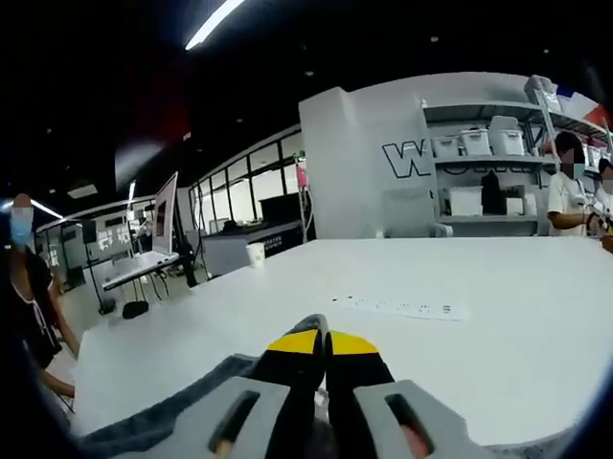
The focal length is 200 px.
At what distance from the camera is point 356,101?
7.520ft

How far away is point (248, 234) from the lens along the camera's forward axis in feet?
6.953

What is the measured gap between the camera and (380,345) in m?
0.250

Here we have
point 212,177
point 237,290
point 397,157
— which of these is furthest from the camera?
point 212,177

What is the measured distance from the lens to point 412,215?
1.693 m

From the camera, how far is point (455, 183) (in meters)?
1.925

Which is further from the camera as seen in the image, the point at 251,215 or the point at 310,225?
the point at 251,215

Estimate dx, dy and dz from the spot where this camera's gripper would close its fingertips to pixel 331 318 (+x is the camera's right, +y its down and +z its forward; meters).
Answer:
(0.012, 0.088, 0.215)

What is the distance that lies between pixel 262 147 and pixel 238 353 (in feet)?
14.719

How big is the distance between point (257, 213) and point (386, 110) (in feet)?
11.416

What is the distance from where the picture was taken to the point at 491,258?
436 mm

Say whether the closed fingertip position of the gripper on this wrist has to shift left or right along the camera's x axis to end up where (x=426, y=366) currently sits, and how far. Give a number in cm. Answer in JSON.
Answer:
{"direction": "right", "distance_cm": 12.2}

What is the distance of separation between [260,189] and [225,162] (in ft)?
5.382

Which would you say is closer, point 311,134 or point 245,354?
point 245,354

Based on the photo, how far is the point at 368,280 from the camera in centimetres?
49.0

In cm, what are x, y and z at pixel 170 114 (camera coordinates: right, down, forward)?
(-40.2, -33.9, 35.2)

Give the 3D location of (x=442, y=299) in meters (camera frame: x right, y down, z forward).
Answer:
(0.240, 0.117, 0.325)

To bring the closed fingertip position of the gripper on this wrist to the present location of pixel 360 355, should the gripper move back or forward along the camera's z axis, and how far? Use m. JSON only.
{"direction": "back", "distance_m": 0.047}

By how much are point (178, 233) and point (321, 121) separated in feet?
8.195

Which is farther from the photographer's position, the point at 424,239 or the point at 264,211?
the point at 264,211

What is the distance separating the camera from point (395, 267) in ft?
1.792

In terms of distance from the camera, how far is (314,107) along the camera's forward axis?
7.974ft

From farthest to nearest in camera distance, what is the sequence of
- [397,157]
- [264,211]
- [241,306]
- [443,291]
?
[264,211]
[397,157]
[241,306]
[443,291]

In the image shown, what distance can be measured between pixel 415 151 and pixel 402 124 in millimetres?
389

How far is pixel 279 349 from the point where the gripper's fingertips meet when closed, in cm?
5.4

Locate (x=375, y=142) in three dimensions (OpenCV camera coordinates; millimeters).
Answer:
(744, -1268, 2335)

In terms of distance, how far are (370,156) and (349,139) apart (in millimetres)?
356
